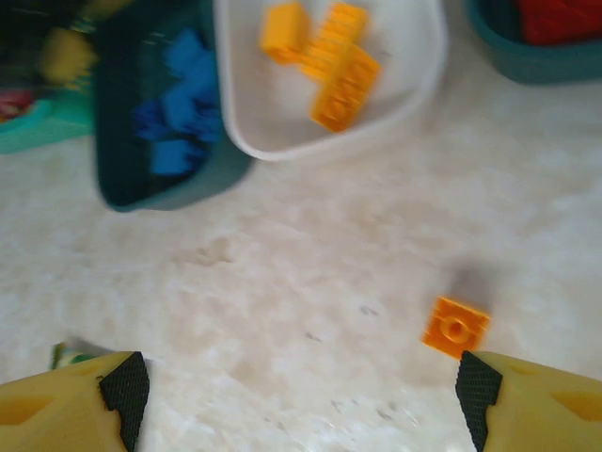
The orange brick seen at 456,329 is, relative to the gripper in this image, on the right.
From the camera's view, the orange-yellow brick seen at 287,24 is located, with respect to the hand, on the left.
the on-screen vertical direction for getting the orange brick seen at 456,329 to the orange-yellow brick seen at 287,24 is up
